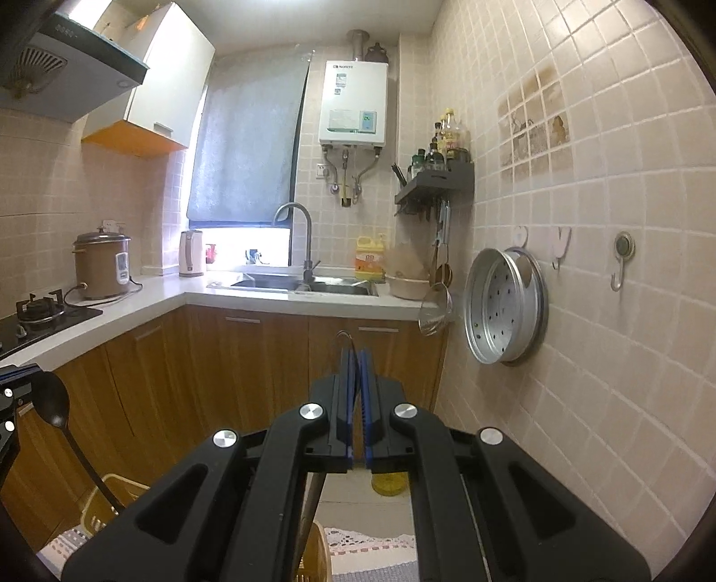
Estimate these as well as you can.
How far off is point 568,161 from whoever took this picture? Around 34.4 centimeters.
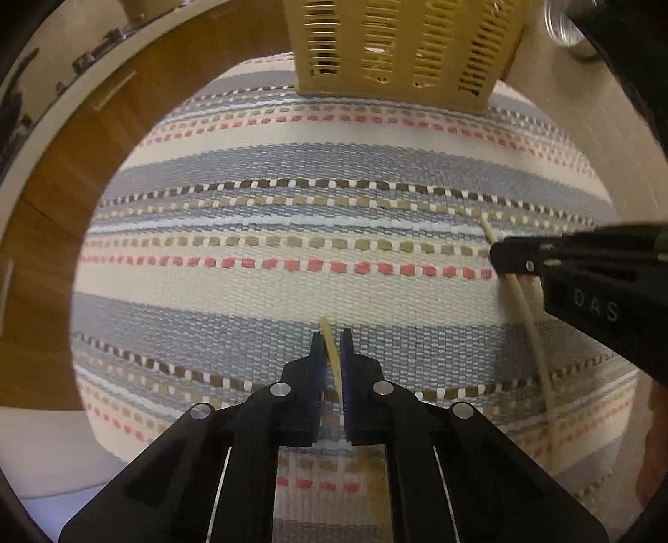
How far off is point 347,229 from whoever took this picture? Around 13.4 centimeters.
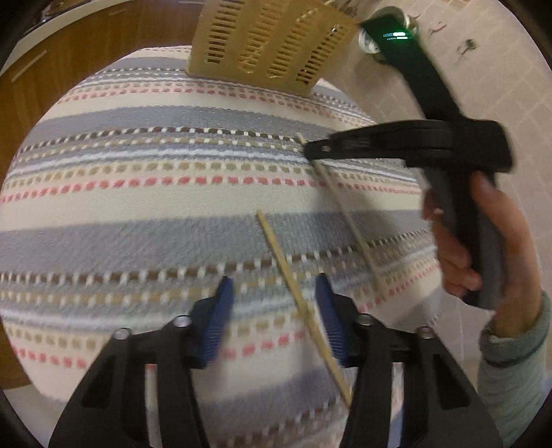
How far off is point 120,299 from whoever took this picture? Around 10.5 centimeters.
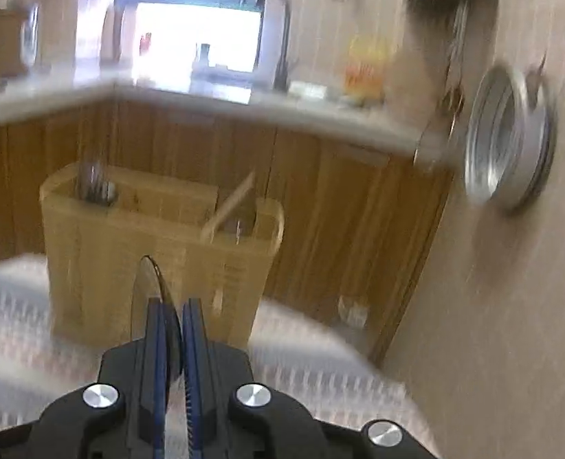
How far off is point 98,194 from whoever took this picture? Around 33.3 centimeters.
